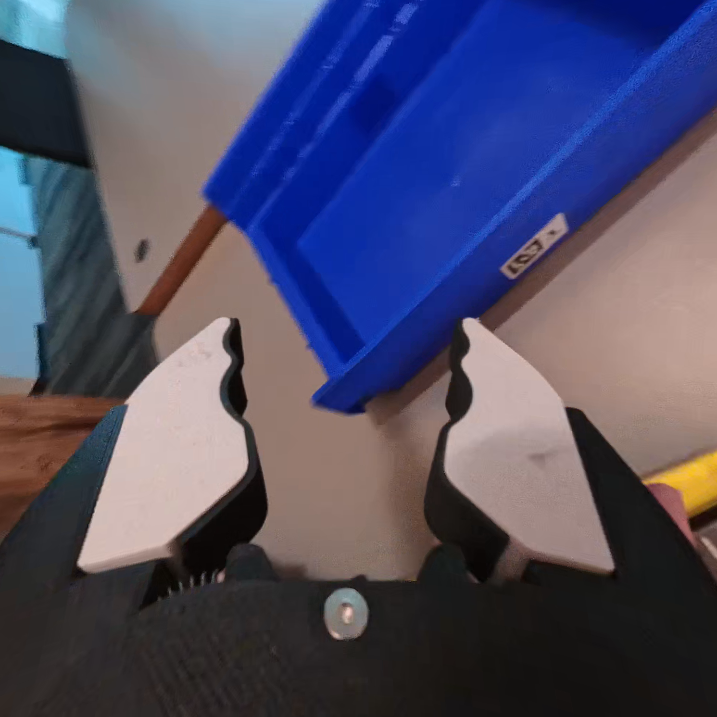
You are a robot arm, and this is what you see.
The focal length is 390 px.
Operator: between the spot at pixel column 76, row 39 and the spot at pixel column 186, row 254 which is further from camera
Robot: spot at pixel column 76, row 39
Operator: How far from the spot at pixel column 186, row 254 is the spot at pixel column 19, row 439? [millimeters]
Robot: 448
Operator: Depth of the spot at pixel column 355, row 398 from the viewer? [millimeters]
Robot: 247
Operator: The spot at pixel column 22, row 144 vs the spot at pixel column 19, row 439: is the first one nearer the camera?
Robot: no
Operator: Is the spot at pixel column 712, row 466 located more distant from the camera compared to the spot at pixel column 75, row 244?
Robot: no
